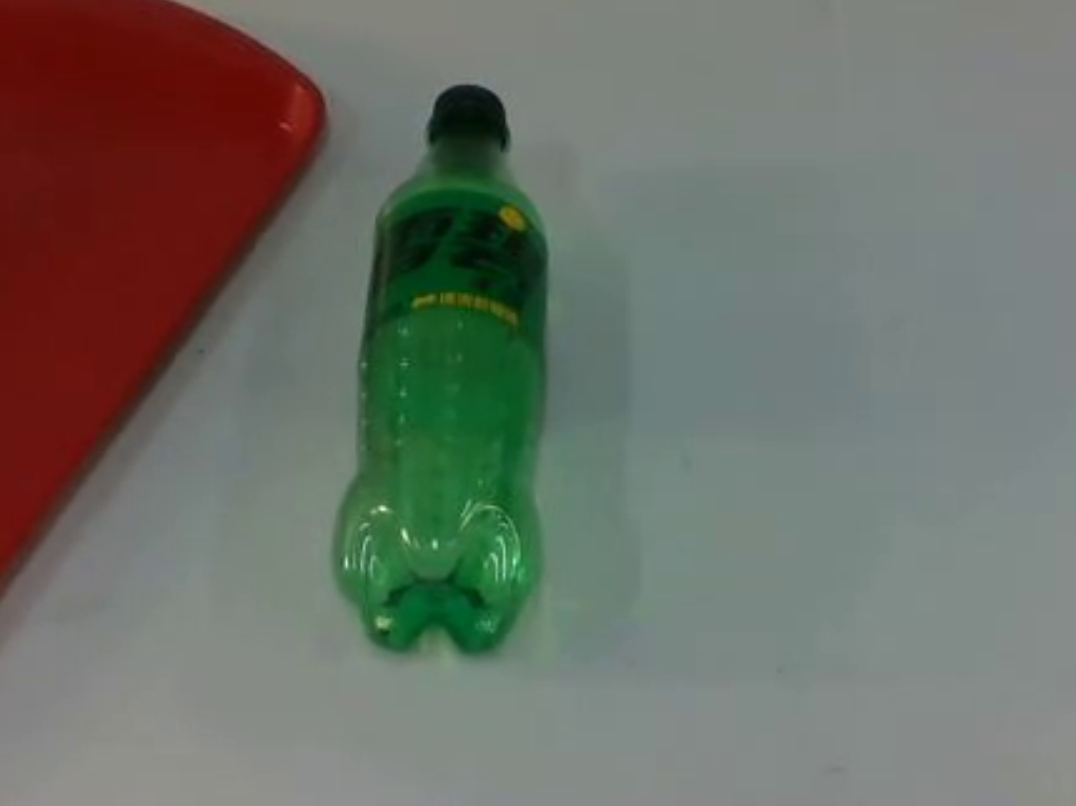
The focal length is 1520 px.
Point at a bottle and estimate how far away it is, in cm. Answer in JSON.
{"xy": [439, 536], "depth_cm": 44.1}
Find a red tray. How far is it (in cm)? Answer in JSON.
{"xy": [28, 161], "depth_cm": 62.8}
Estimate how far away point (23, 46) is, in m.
0.67
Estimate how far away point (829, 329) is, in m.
0.56
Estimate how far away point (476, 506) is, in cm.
44.8
